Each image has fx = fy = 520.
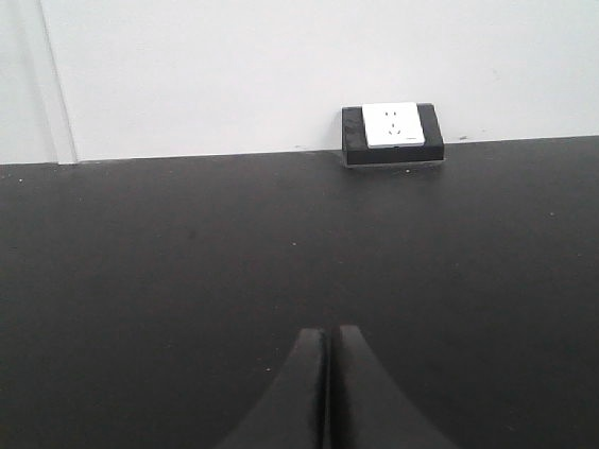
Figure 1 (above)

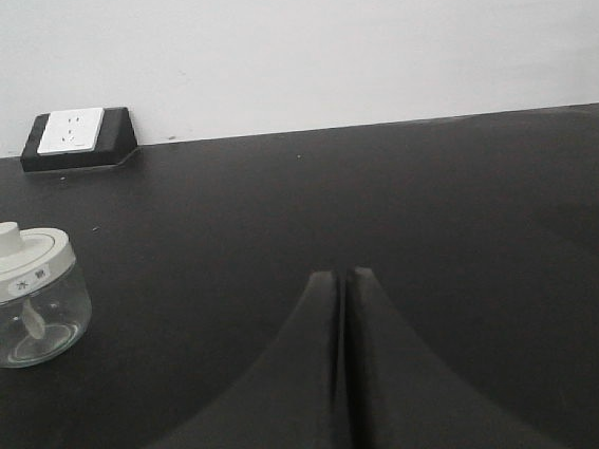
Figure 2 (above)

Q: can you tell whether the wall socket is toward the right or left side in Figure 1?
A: right
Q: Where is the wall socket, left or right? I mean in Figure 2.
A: left
